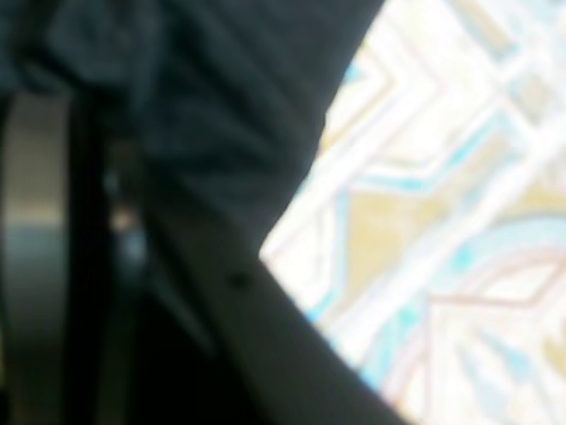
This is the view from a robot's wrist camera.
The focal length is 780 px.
(1) Using depth, how far is the spot at column 316, row 163 from the spot at column 227, row 122?
(A) 9.2cm
(B) 0.9cm
(C) 4.2cm
(D) 2.0cm
Solution: D
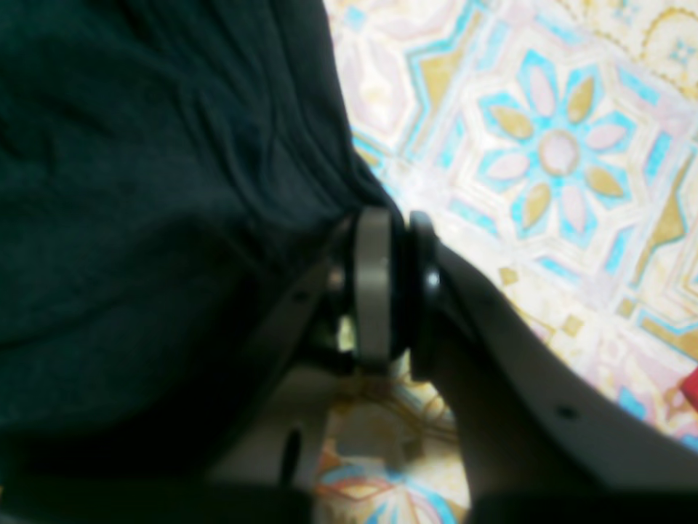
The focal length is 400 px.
(2) Using depth, how far is the t-shirt seen at column 107, row 219 from the spot at column 669, row 234?
(A) 4.7cm
(B) 20.2cm
(C) 9.8cm
Solution: B
